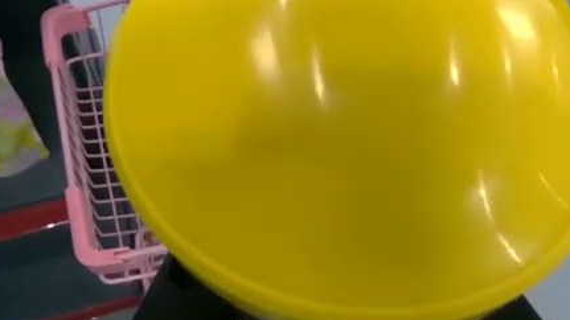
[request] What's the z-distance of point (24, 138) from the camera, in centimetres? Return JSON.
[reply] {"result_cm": 58.2}
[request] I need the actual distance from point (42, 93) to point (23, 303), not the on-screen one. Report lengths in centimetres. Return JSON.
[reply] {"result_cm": 49.7}
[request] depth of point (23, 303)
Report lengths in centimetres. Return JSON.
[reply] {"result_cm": 89.7}
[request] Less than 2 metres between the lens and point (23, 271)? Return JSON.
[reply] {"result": true}
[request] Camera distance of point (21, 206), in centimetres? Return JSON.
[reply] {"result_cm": 60.2}
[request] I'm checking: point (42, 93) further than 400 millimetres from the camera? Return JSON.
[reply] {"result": true}
